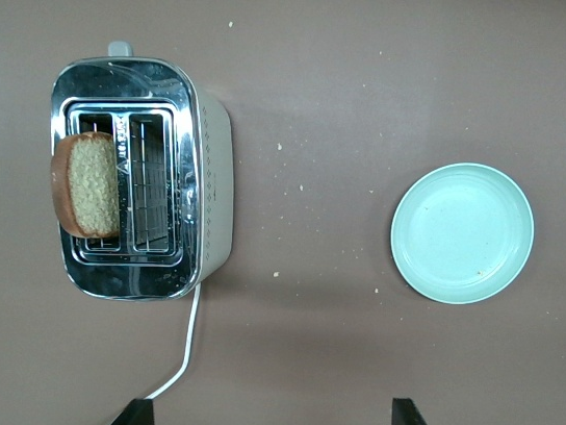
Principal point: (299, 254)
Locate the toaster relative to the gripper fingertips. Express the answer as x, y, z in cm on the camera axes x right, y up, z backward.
(-11.8, 18.4, -23.2)
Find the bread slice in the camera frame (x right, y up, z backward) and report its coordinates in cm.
(-20.6, 6.9, -38.4)
